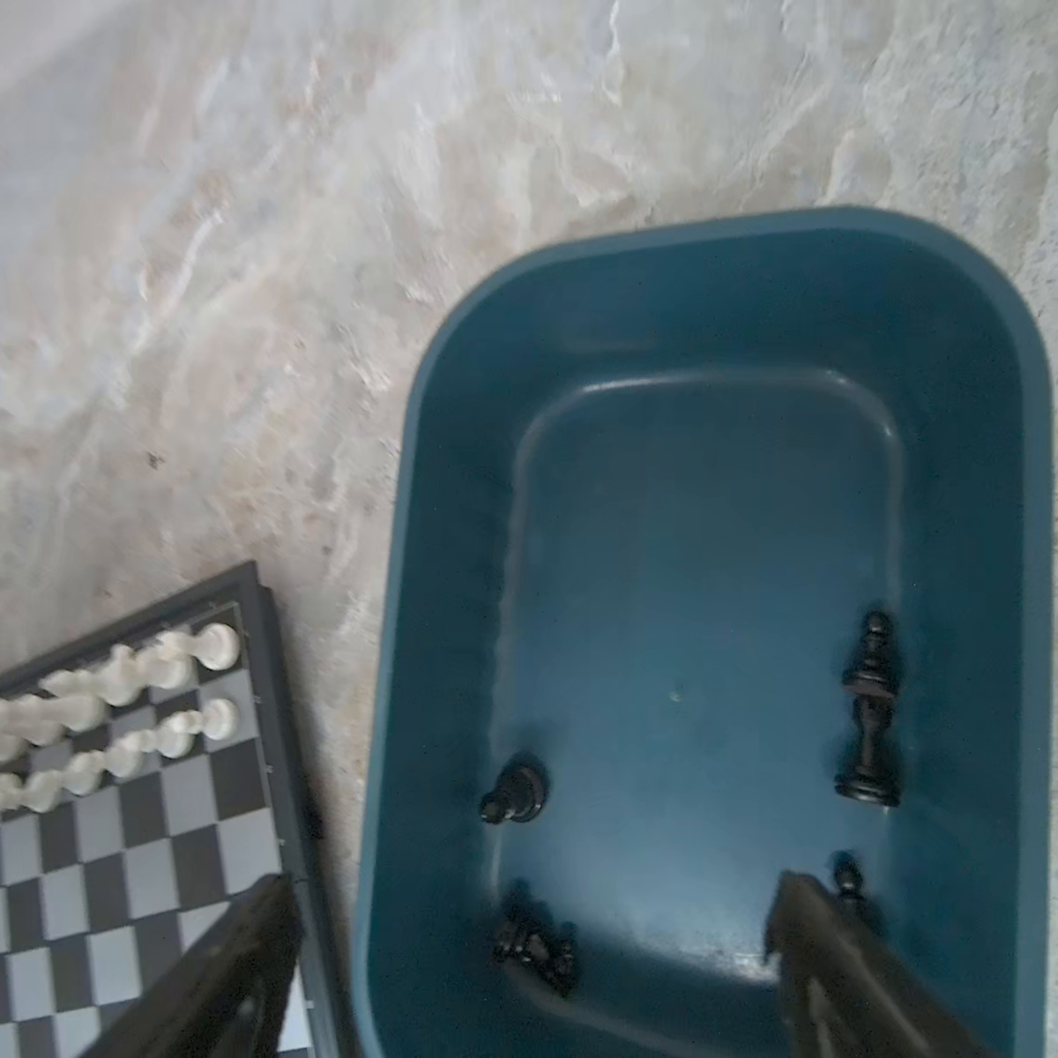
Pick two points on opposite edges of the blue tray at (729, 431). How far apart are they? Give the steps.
Real size ~ 16.5 cm
Opposite edges: (384, 631), (1049, 636)
Size in pixels = sqrt((1049 - 384)**2 + (636 - 631)**2) = 665 px
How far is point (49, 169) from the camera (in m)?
0.370
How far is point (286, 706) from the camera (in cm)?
25.3
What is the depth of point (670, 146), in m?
0.236
